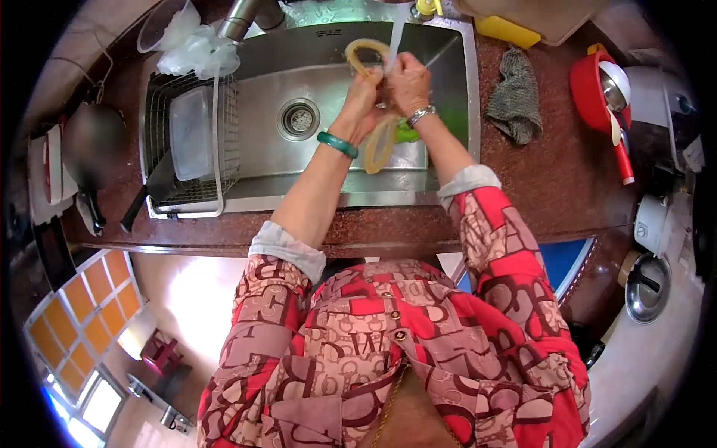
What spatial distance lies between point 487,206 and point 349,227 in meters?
0.23

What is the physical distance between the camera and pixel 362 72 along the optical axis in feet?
0.98

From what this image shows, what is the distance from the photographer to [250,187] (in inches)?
26.05

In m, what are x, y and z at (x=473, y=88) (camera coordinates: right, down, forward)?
(0.195, -0.234, 0.311)

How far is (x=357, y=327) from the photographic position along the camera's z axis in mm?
212

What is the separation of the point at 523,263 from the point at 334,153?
256 mm

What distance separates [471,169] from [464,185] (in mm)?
21

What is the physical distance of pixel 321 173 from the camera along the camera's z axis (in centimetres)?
27.4

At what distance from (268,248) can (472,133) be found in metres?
0.36

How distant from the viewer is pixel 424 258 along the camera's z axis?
1.776ft

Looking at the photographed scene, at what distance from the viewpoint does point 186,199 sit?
390 millimetres

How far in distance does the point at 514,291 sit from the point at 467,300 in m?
0.05

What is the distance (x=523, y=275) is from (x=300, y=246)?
0.24 meters

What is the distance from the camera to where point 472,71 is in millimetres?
299

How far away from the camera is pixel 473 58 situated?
28.9 cm

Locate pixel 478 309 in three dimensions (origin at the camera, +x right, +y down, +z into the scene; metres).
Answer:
(0.119, 0.085, 0.196)

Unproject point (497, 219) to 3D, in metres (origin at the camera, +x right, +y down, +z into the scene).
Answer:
(0.154, -0.004, 0.225)

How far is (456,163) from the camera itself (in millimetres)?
286
